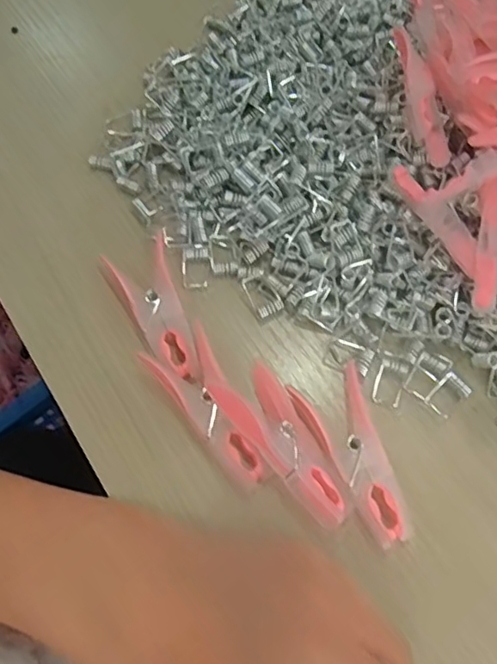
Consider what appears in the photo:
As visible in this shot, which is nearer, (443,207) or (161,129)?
(443,207)

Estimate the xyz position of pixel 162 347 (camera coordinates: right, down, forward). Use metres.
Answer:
(-0.040, 0.007, 0.277)

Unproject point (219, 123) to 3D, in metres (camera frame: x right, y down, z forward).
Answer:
(-0.016, -0.118, 0.321)

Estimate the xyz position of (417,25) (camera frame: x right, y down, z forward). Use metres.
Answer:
(0.101, -0.183, 0.330)

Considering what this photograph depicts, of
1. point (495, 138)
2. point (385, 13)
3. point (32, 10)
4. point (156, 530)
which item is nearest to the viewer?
point (156, 530)

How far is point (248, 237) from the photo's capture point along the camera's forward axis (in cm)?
30.2

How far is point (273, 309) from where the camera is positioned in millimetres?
290

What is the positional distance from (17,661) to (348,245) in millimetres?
233

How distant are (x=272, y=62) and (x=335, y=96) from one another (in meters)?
0.045

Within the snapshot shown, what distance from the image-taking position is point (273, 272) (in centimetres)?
29.6

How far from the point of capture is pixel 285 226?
0.971ft

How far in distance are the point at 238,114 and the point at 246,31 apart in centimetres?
6.7

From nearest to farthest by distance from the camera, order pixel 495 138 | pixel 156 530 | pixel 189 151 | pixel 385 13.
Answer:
pixel 156 530
pixel 495 138
pixel 189 151
pixel 385 13

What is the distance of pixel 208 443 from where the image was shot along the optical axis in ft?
0.847

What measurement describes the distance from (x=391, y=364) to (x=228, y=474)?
0.305 feet

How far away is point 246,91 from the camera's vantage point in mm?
329

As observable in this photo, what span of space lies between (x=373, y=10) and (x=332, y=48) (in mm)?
44

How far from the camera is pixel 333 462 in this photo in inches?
10.03

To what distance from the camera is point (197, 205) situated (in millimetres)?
308

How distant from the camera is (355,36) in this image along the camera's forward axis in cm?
33.9

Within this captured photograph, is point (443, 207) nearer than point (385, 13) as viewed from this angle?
Yes

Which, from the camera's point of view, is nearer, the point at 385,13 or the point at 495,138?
the point at 495,138

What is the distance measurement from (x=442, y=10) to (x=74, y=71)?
0.843 meters
